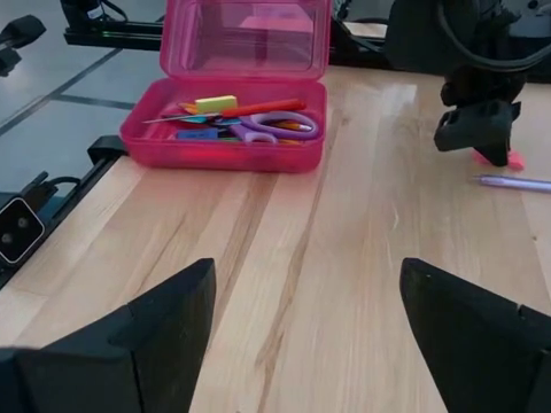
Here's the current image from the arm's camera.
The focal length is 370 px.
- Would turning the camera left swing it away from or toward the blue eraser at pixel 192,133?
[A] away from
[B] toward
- [B]
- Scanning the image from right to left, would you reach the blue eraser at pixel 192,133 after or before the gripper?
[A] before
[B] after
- [B]
